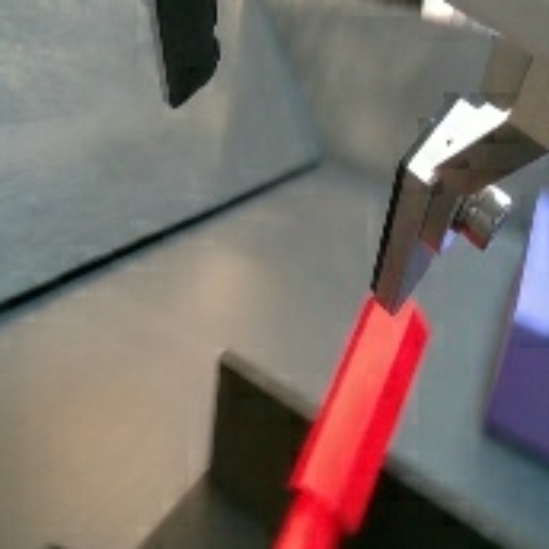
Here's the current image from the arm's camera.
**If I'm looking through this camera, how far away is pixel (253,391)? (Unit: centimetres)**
18.4

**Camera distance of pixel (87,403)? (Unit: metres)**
0.233

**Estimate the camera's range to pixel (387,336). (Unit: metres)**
0.158

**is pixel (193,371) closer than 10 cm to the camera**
No.

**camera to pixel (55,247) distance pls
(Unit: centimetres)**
30.2

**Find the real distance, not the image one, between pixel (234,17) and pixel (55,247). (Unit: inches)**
13.2

